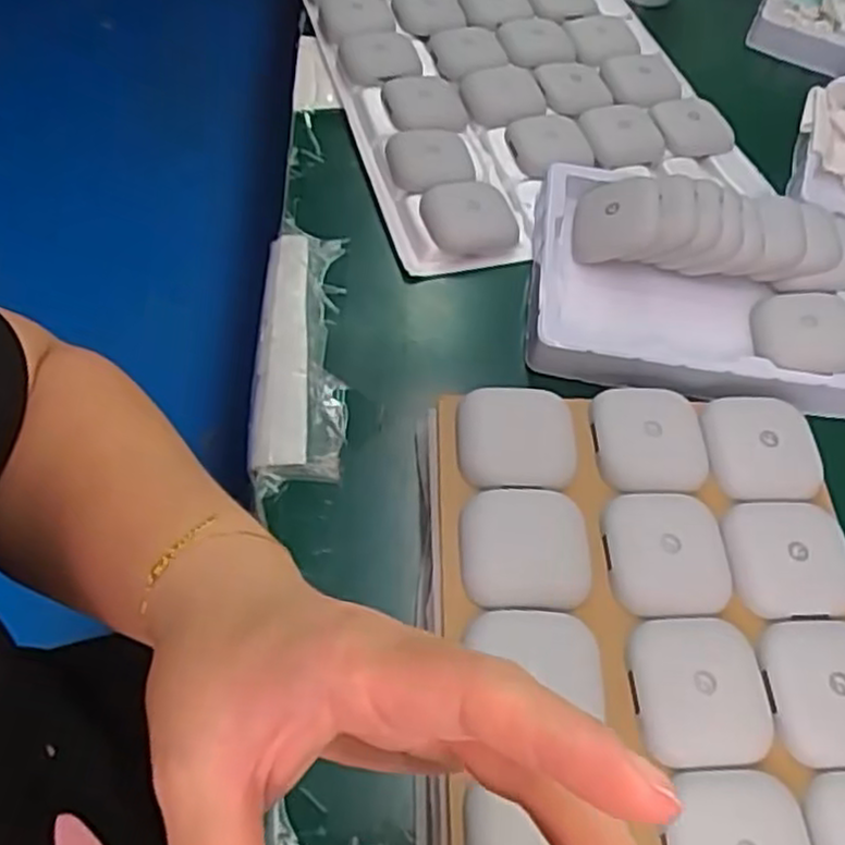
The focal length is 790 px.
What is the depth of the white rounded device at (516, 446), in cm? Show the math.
Opposite edges: (456, 437), (574, 437)
Real span: about 6.6 cm
Span in the image = 574 - 456 = 118 px
Depth = focal length * real span / span in the image = 790 * 6.6 / 118 = 44.2 cm
